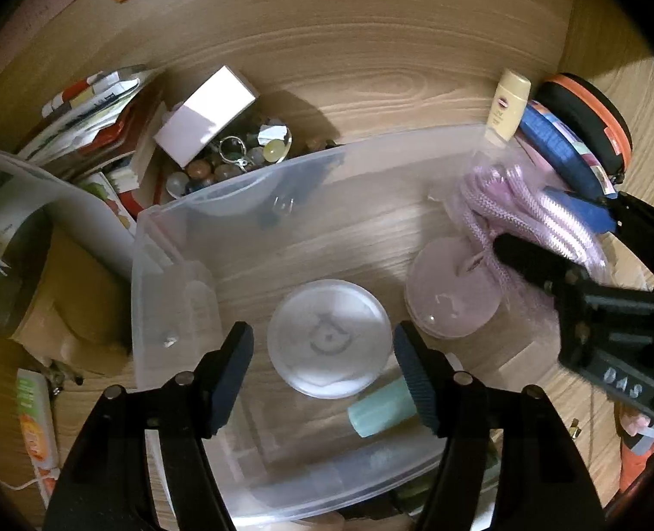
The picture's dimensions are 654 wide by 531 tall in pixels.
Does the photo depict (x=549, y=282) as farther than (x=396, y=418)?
No

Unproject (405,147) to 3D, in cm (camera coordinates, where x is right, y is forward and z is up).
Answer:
(5.1, 15.4, 7.5)

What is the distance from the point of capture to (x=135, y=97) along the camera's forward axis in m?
0.10

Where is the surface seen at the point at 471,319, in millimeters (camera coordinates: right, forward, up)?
(80, 129, -30)

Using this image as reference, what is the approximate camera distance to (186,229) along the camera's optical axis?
14.5 cm

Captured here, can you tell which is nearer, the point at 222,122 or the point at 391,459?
the point at 391,459

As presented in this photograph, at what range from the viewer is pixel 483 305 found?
5.03 inches

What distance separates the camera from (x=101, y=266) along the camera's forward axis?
0.14 m

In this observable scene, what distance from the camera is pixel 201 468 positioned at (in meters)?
0.04

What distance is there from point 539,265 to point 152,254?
0.630 ft

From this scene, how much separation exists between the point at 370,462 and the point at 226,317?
0.13 meters

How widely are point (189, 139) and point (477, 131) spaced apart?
0.674 feet

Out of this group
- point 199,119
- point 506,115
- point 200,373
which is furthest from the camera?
point 506,115

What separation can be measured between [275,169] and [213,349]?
0.381 ft

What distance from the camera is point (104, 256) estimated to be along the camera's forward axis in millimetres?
152

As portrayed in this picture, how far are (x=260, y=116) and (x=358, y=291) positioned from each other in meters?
0.16

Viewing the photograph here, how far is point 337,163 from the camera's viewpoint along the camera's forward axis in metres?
0.15

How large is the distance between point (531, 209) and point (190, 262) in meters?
0.22

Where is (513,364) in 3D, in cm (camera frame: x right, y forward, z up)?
(13.0, 14.2, -7.0)

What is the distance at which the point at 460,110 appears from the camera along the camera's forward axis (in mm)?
256

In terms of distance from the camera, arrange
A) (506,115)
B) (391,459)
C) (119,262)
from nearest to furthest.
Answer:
(391,459) < (119,262) < (506,115)

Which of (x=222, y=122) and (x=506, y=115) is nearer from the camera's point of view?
(x=222, y=122)

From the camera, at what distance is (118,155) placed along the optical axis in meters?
0.10
